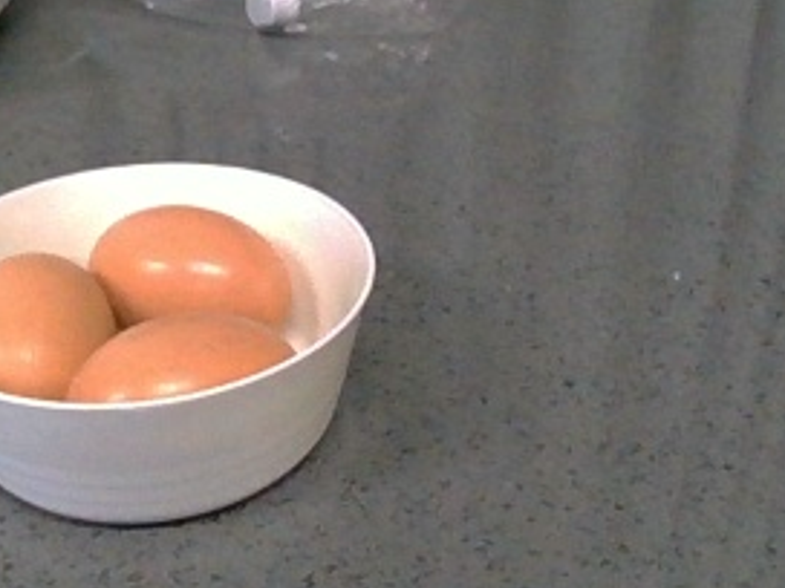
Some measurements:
Question: Next: overall length of the egg near 174,355. (Unit: m) Just the number.
Answer: 0.048

Question: What's the depth of the white bowl in this frame? (Unit: m) Just the number.
Answer: 0.253

